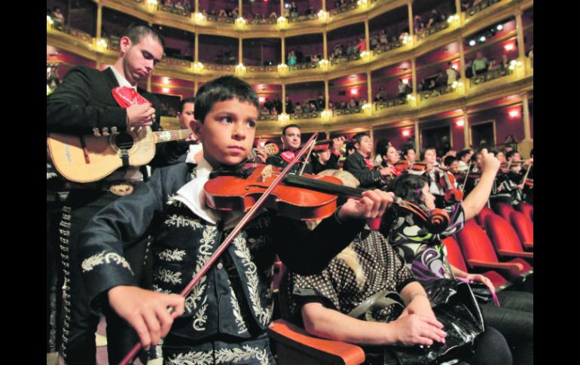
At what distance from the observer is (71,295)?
1.22 m

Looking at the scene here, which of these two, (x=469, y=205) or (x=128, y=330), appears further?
(x=469, y=205)

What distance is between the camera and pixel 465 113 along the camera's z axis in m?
13.0

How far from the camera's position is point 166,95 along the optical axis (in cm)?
1717

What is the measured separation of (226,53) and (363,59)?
7455 mm

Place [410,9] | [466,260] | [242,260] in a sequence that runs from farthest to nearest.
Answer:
[410,9], [466,260], [242,260]

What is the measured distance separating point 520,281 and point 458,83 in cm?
1258

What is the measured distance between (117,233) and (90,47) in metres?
15.7

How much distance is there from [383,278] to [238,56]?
1902cm

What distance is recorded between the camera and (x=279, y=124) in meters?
16.7

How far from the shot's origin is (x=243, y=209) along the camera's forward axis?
95 centimetres

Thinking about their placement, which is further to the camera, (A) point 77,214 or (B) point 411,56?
(B) point 411,56

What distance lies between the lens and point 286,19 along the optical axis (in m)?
17.7

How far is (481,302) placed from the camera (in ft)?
5.95

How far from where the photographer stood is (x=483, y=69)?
41.6ft

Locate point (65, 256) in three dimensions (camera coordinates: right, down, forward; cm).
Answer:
(-84, 27, 126)

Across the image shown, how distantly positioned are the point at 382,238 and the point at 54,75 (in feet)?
22.2

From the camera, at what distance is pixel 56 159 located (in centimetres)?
129

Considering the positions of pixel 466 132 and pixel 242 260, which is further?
pixel 466 132

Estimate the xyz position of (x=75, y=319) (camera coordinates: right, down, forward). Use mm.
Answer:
(-778, 497, 1231)

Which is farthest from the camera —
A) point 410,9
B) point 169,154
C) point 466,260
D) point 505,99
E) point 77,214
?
point 410,9

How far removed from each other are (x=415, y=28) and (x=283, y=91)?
663 cm

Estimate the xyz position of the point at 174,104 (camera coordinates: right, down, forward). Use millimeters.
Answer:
(-5935, -3983, 17422)
